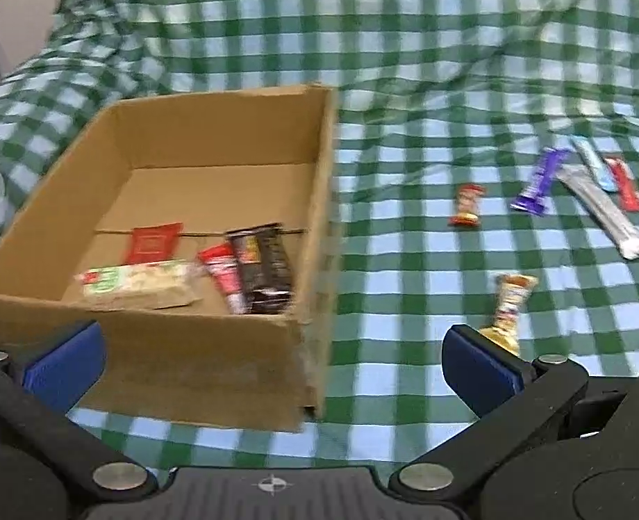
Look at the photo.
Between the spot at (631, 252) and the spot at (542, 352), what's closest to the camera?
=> The spot at (542, 352).
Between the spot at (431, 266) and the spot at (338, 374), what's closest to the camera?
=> The spot at (338, 374).
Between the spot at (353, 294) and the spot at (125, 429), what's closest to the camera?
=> The spot at (125, 429).
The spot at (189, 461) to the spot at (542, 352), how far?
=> 302mm.
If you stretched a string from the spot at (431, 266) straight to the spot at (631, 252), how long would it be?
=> 219mm.
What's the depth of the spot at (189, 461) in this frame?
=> 381mm.
